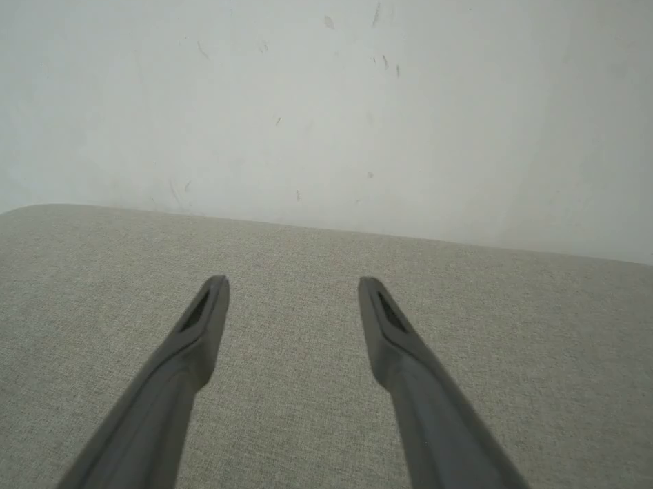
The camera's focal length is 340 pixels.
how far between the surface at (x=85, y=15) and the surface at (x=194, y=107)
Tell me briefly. Best guess: 23.0 cm.
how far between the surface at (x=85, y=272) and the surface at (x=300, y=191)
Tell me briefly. Best guess: 35.3 cm.
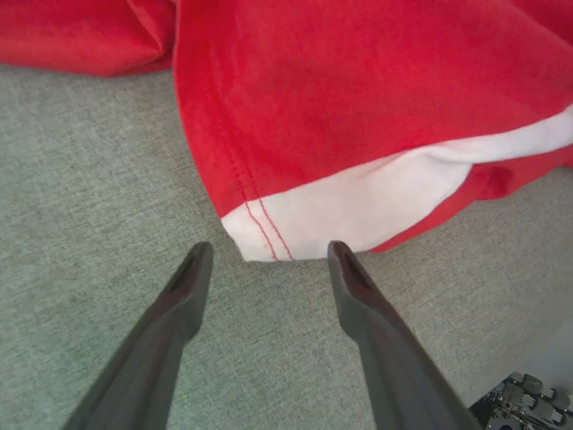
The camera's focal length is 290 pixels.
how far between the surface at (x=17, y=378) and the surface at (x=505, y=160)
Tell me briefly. Best guess: 21.3 cm.
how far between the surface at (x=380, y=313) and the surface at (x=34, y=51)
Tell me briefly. Best guess: 14.1 cm.
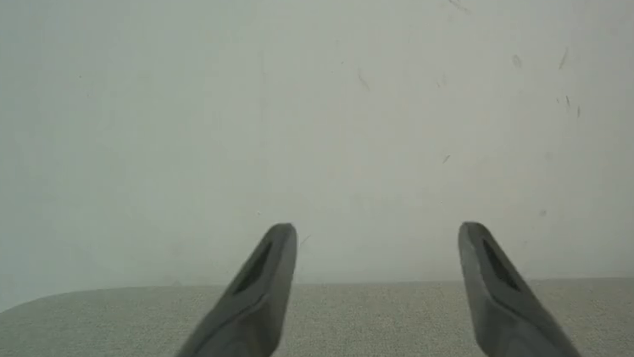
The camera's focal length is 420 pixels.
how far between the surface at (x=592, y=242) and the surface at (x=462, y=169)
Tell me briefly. Best guess: 24.2 cm.
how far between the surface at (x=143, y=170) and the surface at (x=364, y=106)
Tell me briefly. Best guess: 30.4 cm.
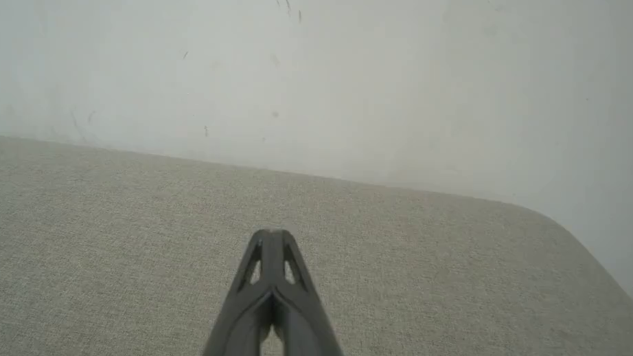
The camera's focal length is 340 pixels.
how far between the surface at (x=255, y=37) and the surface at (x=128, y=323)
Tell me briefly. Best guess: 42.9 cm.
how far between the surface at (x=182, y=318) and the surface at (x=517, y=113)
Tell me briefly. Best guess: 54.8 cm.
